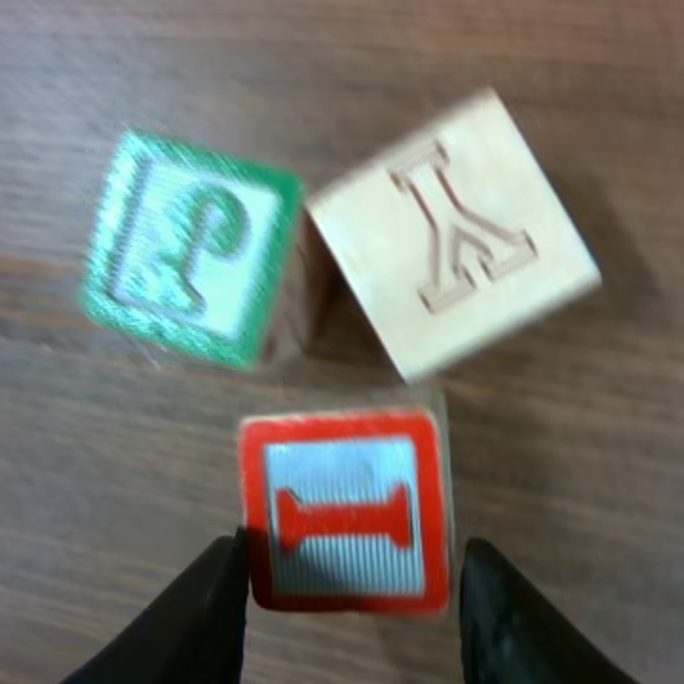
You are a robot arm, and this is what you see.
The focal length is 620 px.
How far is it, along the gripper's heading, from the fingertips to the green-faced cube at pixel (200, 208)? Use centimetres. Write numbers in words.
Two centimetres.
To get the tool pointing straight at the green-faced cube at pixel (200, 208), which way do I go and by how much? Use centimetres. Write numbers in words.
Left by two centimetres, then up by five centimetres.
Self-check: in my camera frame, up or down to aim at the red-faced cube at pixel (344, 472)?
Up.
